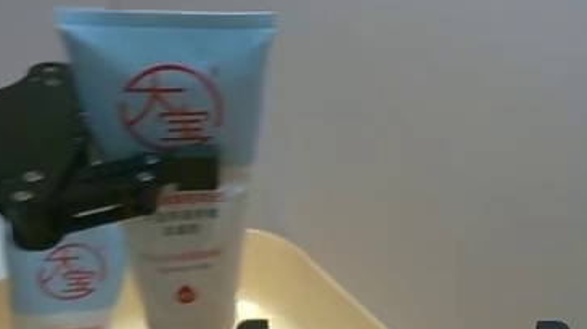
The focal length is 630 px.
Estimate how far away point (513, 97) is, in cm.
41.4
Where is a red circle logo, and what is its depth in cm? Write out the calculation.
Location: (171, 109)
Edge pixels: (119, 107), (222, 107)
Size in the image = 222 - 119 = 103 px
Real size ~ 3.8 cm
Depth = focal length * real size / size in the image = 630 * 3.8 / 103 = 23.2 cm
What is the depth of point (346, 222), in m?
0.543
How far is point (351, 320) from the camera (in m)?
0.549
